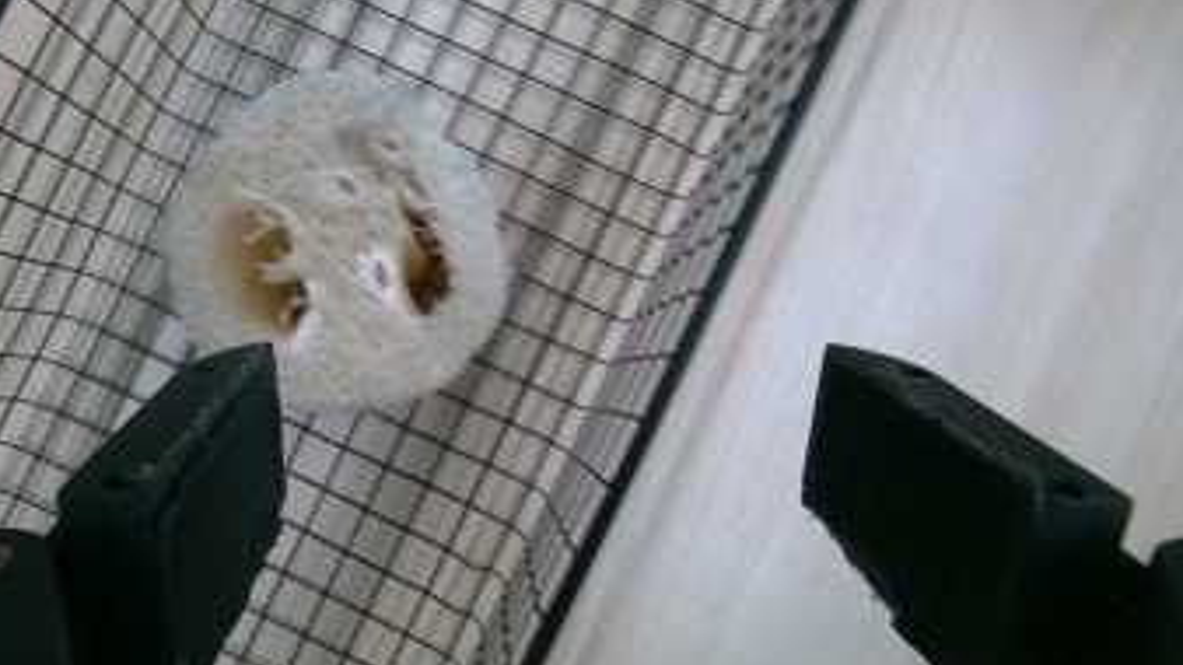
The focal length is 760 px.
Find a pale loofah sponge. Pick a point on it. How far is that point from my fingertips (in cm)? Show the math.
Where the fingertips would meet: at (544, 393), depth ≈ 11.4 cm
Pale loofah sponge: at (337, 250), depth ≈ 13.6 cm
Ahead = object depth - fingertip depth = 13.6 - 11.4 = 2.2 cm
Right of the fingertips ≈ -3.5 cm
Down from the fingertips ≈ -2.4 cm
Total distance = sqrt(ahead^2 + right^2 + down^2) = sqrt(2.2^2 + (-3.5)^2 + (-2.4)^2) = 4.8 cm
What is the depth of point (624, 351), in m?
0.205
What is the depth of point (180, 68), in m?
0.214
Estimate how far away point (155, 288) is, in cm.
21.6
